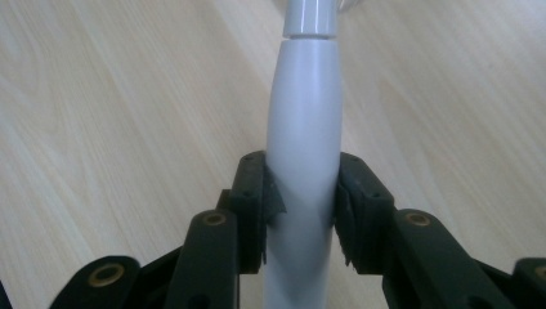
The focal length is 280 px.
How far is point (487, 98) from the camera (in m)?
0.178
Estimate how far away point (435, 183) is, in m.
0.170
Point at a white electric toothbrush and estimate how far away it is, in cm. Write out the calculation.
Position in the image: (304, 128)
Endpoints: (267, 153), (339, 155)
Apparent size = sqrt((339 - 267)**2 + (155 - 153)**2) = 72 px
Physical size ~ 2.3 cm
Depth = focal length * physical size / apparent size = 280 * 2.3 / 72 = 8.9 cm
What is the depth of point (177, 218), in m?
0.169
